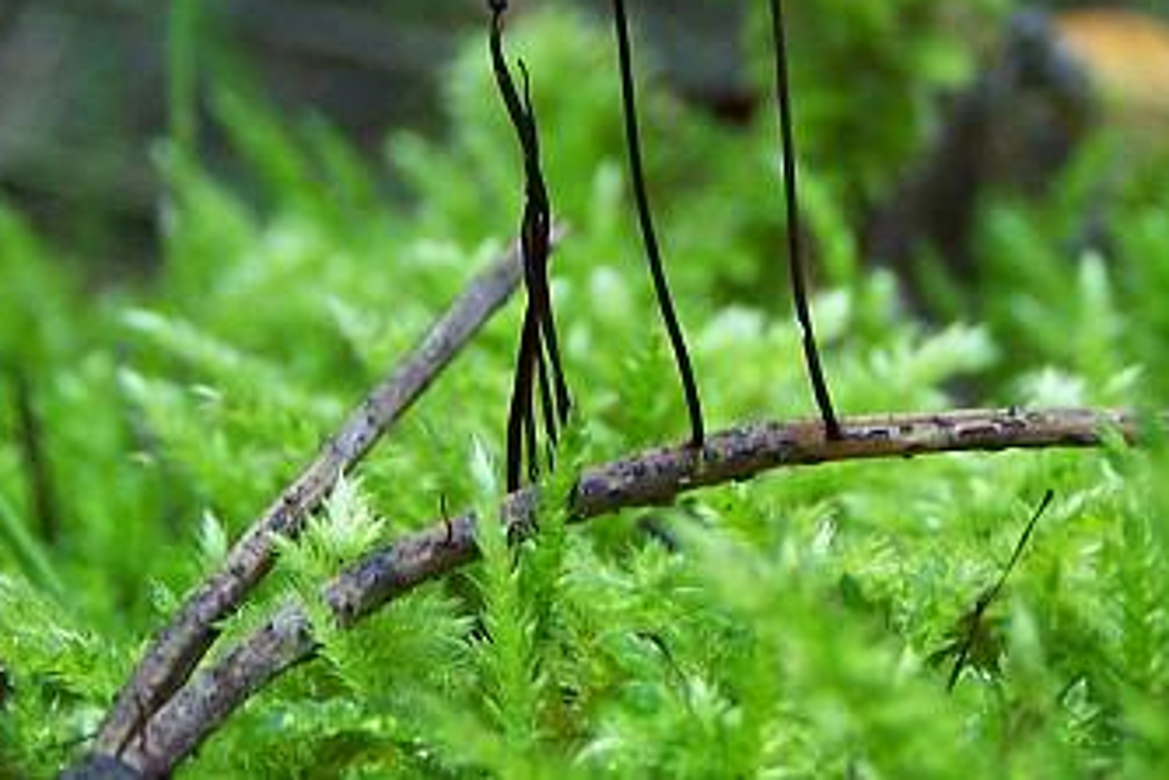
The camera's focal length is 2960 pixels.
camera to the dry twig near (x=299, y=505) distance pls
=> about 20.8 centimeters
